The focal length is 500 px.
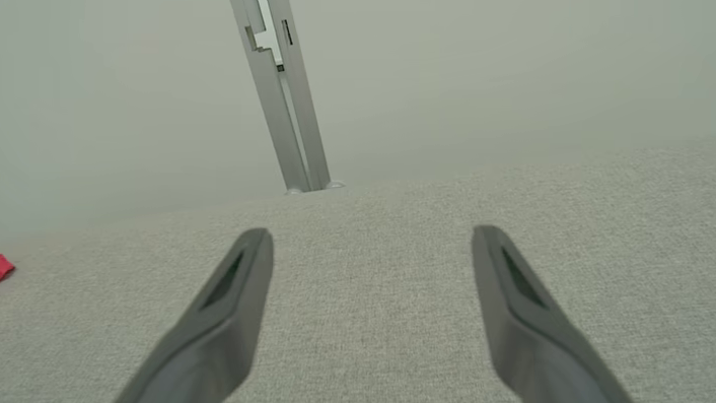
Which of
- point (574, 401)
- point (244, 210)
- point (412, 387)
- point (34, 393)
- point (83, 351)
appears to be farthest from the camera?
point (244, 210)

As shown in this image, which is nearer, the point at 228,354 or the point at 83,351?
the point at 228,354

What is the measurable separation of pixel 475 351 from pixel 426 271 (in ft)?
0.251

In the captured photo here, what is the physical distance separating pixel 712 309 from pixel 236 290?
0.277 meters

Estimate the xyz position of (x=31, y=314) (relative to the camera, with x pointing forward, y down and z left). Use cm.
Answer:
(38.5, 8.8, 25.3)

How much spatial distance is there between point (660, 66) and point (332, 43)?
463mm

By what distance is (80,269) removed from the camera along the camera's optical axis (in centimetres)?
43.7

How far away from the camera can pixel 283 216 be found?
1.505ft

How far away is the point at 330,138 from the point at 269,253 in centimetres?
69.5

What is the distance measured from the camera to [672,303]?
0.274m

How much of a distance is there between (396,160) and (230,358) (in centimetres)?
72.6

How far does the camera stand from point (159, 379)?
0.233 ft

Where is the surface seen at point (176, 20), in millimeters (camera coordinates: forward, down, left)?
(723, -261, 261)

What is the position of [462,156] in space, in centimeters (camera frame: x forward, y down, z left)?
(78.4, -6.9, -16.5)

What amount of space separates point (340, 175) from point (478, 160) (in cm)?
21.9

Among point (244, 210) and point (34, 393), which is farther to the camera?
point (244, 210)

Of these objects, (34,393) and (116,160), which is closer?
(34,393)

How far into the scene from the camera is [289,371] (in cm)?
28.0

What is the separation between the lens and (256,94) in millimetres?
765

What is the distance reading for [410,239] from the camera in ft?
1.231

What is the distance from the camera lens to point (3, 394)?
1.011ft

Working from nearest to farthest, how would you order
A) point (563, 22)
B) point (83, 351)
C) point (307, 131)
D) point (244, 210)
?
point (83, 351) → point (244, 210) → point (563, 22) → point (307, 131)

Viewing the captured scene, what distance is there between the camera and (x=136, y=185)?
85.1 centimetres
